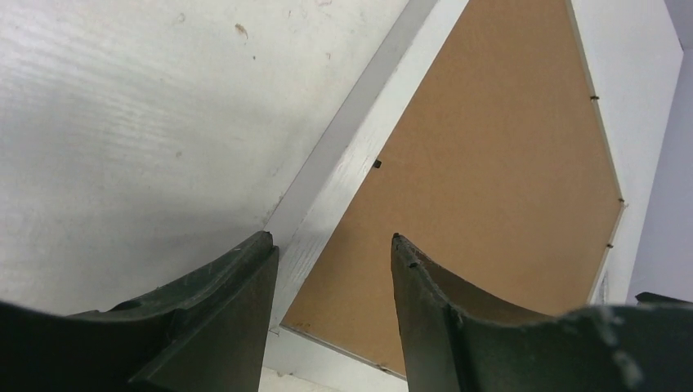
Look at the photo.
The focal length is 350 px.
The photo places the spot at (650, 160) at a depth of sixty-one centimetres.
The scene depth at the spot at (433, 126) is twenty-two centimetres.
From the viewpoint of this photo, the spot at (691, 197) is sixty-four centimetres away.
